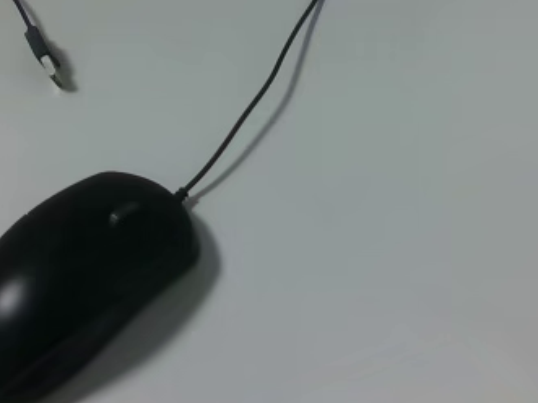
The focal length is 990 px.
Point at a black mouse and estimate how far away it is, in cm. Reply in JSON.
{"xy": [75, 268], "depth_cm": 37.2}
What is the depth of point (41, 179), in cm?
44.4
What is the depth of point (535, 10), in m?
0.497
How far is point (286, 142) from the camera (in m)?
0.452
